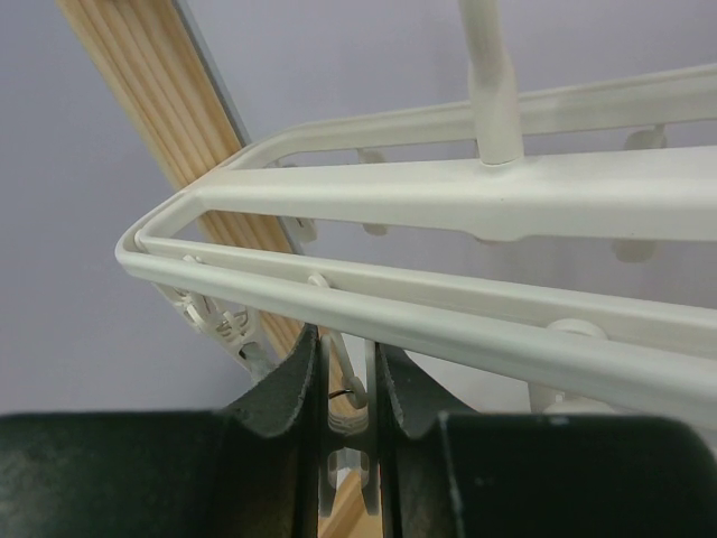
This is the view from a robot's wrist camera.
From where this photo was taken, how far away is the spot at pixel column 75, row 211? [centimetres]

50.3 cm.

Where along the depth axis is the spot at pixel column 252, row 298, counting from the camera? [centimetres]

13.8 cm.

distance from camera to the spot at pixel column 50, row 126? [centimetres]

46.9 cm.

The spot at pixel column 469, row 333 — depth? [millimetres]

97 mm.

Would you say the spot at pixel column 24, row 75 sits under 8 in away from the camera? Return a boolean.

False

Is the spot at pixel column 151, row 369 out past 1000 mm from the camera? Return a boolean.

False

